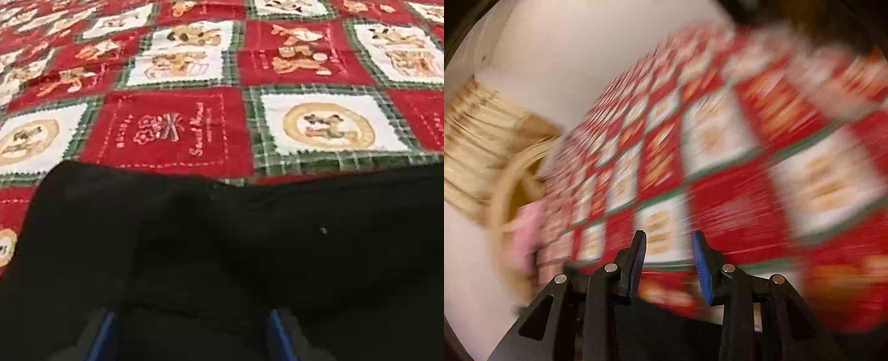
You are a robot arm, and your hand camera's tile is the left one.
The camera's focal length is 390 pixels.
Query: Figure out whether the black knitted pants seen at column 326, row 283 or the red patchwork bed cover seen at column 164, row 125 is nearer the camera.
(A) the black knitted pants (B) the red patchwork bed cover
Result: (A) the black knitted pants
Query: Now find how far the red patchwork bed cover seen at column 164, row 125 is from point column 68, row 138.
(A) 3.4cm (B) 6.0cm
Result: (B) 6.0cm
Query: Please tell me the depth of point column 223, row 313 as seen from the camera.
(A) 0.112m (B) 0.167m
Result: (A) 0.112m
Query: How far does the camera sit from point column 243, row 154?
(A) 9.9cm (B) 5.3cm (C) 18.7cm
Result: (C) 18.7cm
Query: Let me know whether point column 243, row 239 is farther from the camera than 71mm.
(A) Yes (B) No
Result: (A) Yes
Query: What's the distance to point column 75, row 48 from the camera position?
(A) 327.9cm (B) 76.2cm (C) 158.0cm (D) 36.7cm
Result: (D) 36.7cm
